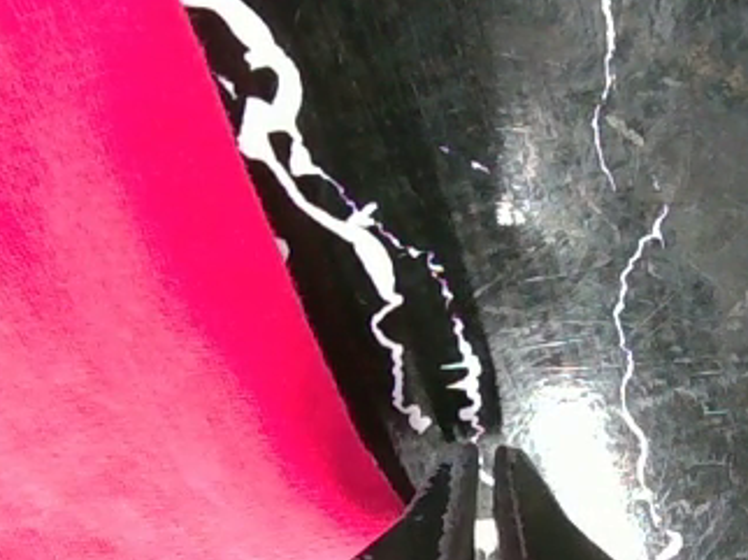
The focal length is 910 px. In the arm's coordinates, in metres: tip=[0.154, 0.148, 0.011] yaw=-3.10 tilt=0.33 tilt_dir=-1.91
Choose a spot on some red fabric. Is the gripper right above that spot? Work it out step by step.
Red fabric: at (38, 393)
Where the gripper would land: (480, 452)
Error right in the picture ≈ -0.060 m
Error up in the picture ≈ 0.028 m
Picture right, in the arm's axes = (cos(yaw), sin(yaw)) = (cos(-3.10), sin(-3.10)) = (-0.999, -0.042)
Picture up, in the arm's axes = (-sin(yaw), cos(yaw)) = (0.042, -0.999)
Move = error right × picture right + error up × picture up = -0.060 × (-0.999, -0.042) + 0.028 × (0.042, -0.999) = (0.061, -0.025) m
Target = tip + move = (0.154, 0.148) + (0.061, -0.025) = (0.215, 0.123) m
Length of the move = √(0.061² + (-0.025)²) = 0.066 m
Lined up (within 0.02 m)? 0.066 ≥ 0.02, so no
